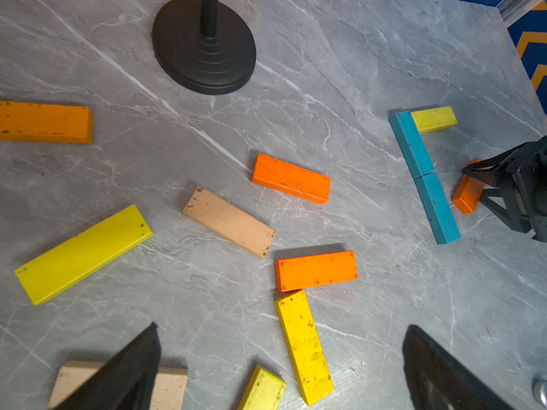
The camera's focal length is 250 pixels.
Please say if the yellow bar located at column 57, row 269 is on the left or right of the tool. It's left for the yellow bar located at column 57, row 269.
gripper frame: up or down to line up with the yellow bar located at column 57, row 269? The gripper should go down.
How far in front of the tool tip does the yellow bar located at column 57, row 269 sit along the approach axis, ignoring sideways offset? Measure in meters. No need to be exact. That'd be 0.09m.
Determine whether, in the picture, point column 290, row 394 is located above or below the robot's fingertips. Point column 290, row 394 appears below the robot's fingertips in the picture.
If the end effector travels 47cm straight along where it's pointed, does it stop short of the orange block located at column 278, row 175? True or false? false
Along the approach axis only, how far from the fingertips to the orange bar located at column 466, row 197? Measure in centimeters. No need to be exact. 26cm or so.
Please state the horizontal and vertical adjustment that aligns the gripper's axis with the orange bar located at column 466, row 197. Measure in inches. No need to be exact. Shift 10in right and 3in down.
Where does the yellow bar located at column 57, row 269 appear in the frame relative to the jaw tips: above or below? The yellow bar located at column 57, row 269 appears above the jaw tips in the frame.
